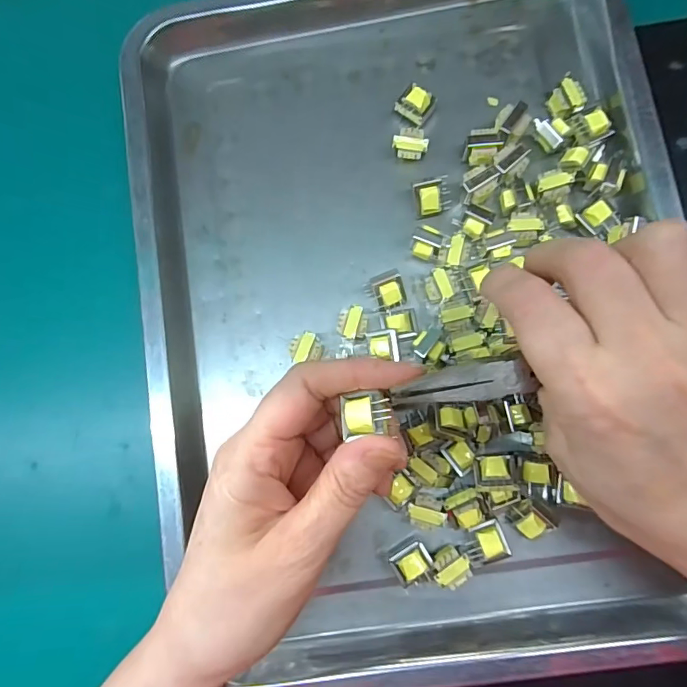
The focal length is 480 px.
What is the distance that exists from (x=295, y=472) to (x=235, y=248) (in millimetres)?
149

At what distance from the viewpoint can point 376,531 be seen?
0.257m

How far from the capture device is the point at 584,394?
155 mm

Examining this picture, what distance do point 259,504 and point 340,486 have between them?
0.097 ft

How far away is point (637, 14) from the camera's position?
11.65 inches

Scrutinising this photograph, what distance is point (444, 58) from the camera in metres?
0.289

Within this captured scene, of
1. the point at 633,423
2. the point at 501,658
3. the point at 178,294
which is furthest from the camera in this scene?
the point at 178,294

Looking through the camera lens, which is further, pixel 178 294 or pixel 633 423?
pixel 178 294

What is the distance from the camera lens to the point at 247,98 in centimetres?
29.6

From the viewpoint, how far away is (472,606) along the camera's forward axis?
0.248 meters

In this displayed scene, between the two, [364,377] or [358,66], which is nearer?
[364,377]

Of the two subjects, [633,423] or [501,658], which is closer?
[633,423]

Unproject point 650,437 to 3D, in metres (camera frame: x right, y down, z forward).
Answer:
(0.098, 0.030, 0.152)

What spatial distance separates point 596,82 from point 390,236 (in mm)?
148

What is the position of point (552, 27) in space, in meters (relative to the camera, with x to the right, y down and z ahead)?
(0.125, -0.189, 0.285)

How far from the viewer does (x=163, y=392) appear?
0.254 metres

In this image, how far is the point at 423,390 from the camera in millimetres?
171

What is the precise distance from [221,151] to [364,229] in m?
0.101

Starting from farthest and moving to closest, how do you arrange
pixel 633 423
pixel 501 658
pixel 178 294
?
pixel 178 294 → pixel 501 658 → pixel 633 423

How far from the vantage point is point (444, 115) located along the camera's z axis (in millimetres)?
287

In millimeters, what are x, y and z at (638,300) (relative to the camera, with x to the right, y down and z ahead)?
(96, -14, 155)

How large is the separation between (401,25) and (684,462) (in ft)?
0.928

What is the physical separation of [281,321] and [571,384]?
0.542 ft
